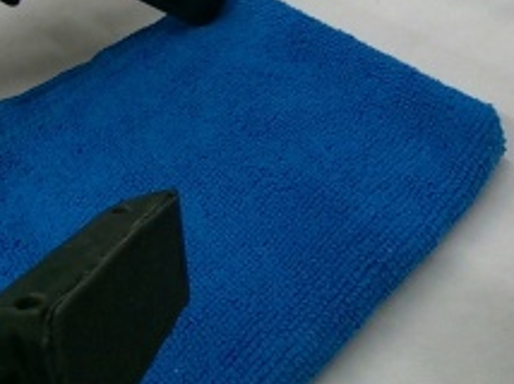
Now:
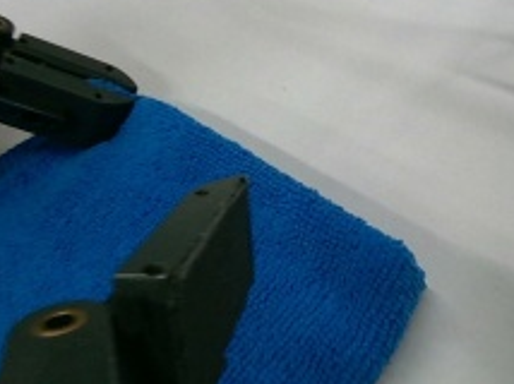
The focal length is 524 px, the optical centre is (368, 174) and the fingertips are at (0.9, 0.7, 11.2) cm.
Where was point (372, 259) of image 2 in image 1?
[466, 116]
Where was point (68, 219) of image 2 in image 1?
[193, 87]
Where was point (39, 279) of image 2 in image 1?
[169, 130]
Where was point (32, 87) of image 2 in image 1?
out of view
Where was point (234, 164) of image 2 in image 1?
[342, 45]
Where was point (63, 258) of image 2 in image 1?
[190, 114]
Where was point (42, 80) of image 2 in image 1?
out of view
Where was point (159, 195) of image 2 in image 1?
[271, 71]
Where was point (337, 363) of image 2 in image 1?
[433, 193]
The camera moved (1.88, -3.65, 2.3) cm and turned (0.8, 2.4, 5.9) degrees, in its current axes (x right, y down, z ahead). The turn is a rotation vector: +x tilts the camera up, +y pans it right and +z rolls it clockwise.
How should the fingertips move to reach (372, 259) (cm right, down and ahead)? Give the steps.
In image 1: (466, 116)
Lens distortion: small
With the camera's turn undone = (466, 116) rotated by (-0.8, -2.4, -5.9) degrees = (437, 115)
Shift in y = 115 − 259 = -144 px
Pixels from centre = 115 − 174 = -59 px
Depth = (focal length × move down − pixels from centre × move ahead) / shift = (524 × (-3.65) − (-59) × 2.3) / (-144) = (-1912.6 − (-135.7)) / (-144) = -1776.9 / (-144) = 12.3 cm
Right of the camera = (x − centre x) × depth / focal length = (372 − 368) × 12.3 / 524 = 0.1 cm
Down from the camera = (y − centre y) × depth / focal length = (259 − 174) × 12.3 / 524 = 2.0 cm
From the fingertips = (right, down, depth) − fingertips = (0.1, 2.0, 12.3) − (0.9, 0.7, 11.2) = (-0.8, 1.3, 1.1) cm
Between the fingers? maybe
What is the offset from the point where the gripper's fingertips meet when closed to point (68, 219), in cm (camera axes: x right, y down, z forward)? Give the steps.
In image 1: (193, 87)
Lens distortion: small
With the camera's turn undone = (193, 87) rotated by (-0.8, -2.4, -5.9) degrees = (161, 113)
Shift in y = 113 − 219 = -106 px
Pixels from centre = 113 − 174 = -61 px
Depth = (focal length × move down − pixels from centre × move ahead) / shift = (524 × (-3.65) − (-61) × 2.3) / (-106) = (-1912.6 − (-140.3)) / (-106) = -1772.3 / (-106) = 16.7 cm
Right of the camera = (x − centre x) × depth / focal length = (68 − 368) × 16.7 / 524 = -9.6 cm
Down from the camera = (y − centre y) × depth / focal length = (219 − 174) × 16.7 / 524 = 1.4 cm
From the fingertips = (right, down, depth) − fingertips = (-9.6, 1.4, 16.7) − (0.9, 0.7, 11.2) = (-10.5, 0.7, 5.5) cm
Between the fingers? no
